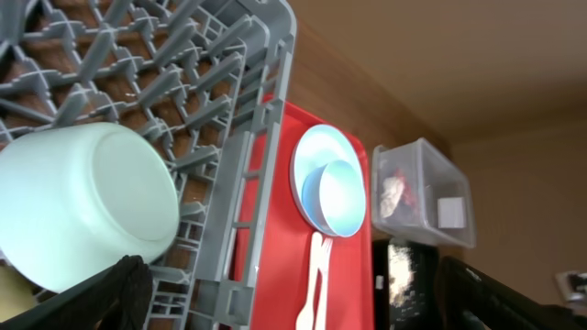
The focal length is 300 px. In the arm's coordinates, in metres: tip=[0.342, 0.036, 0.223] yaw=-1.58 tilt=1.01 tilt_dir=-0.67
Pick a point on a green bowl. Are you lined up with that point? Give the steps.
Green bowl: pixel (79, 206)
Where the gripper would land if lowered straight down: (104, 253)
Gap right in the picture ≈ -0.042 m
Gap up in the picture ≈ 0.027 m
Picture right, in the arm's axes = (cos(yaw), sin(yaw)) = (cos(-1.58), sin(-1.58)) = (-0.009, -1.000)
Picture up, in the arm's axes = (-sin(yaw), cos(yaw)) = (1.000, -0.009)
Move = gap right * picture right + gap up * picture up = -0.042 * (-0.009, -1.000) + 0.027 * (1.000, -0.009) = (0.027, 0.042) m
New position = tip + move = (0.342, 0.036) + (0.027, 0.042) = (0.369, 0.078) m
Distance to move = sqrt(0.027^2 + 0.042^2) = 0.050 m
Lined up (within 0.02 m)? 0.050 >= 0.02, so no
